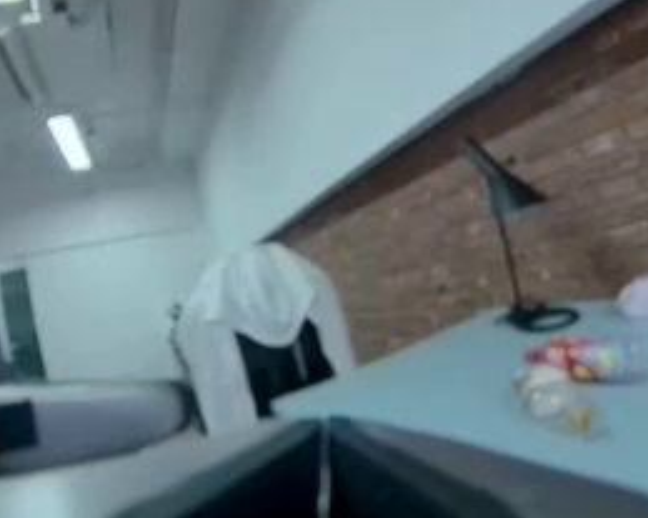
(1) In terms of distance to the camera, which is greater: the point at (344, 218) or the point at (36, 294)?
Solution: The point at (36, 294), by depth.
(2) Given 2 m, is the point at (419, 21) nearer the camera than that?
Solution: yes
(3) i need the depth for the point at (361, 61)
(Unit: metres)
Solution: Approximately 1.3 m.
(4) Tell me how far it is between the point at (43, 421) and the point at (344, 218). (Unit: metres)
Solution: approx 1.9 m
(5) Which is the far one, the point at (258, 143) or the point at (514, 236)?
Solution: My answer is the point at (258, 143).
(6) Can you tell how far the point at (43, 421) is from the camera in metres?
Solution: 0.1 m or so.
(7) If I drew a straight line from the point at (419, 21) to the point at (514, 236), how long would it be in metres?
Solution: It's about 0.7 m.
